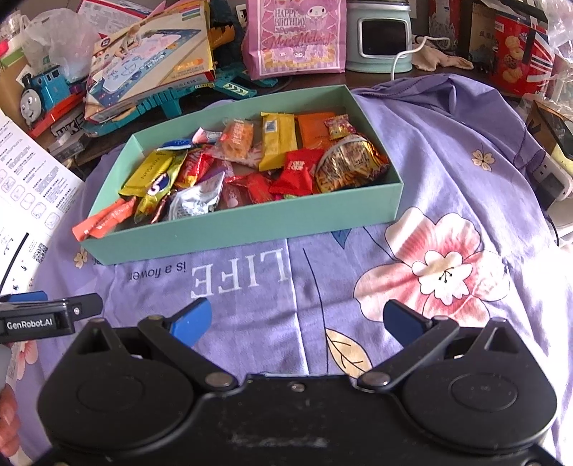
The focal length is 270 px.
<question>Give a pixel on a red pouch, and its distance along the optical axis in meters.</question>
<answer>(299, 172), 0.29 m</answer>
<question>Is the spot at (216, 172) less than 0.22 m away from where the picture was taken? Answer yes or no.</question>
<answer>No</answer>
<question>Okay, the spot at (514, 137) versus the spot at (138, 140): which one's closer to the camera?</question>
<answer>The spot at (514, 137)</answer>
<question>Determine the distance from the spot at (314, 20) to the snacks at (259, 188). Give it in meters. Roughly is fine.</question>
<answer>Approximately 0.38 m</answer>
